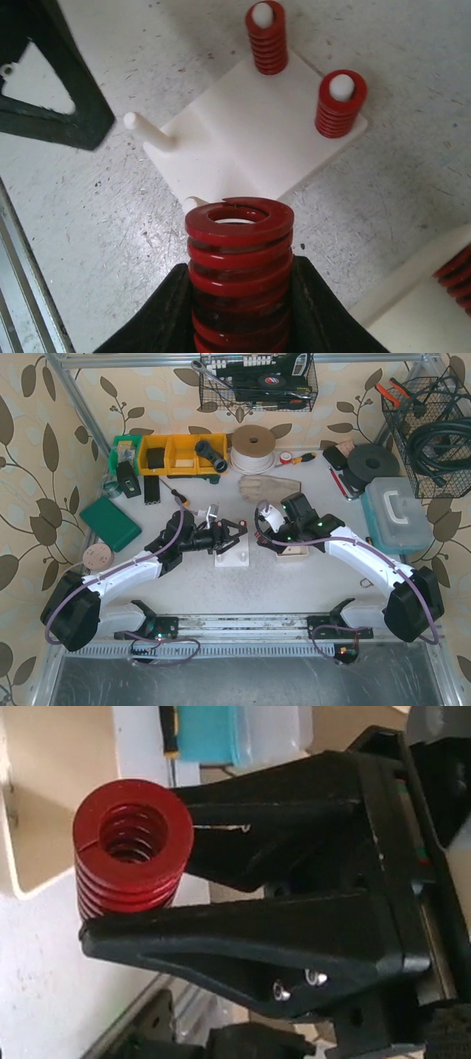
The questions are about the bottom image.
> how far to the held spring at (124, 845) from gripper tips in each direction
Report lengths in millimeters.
left: 23; up: 9; forward: 55
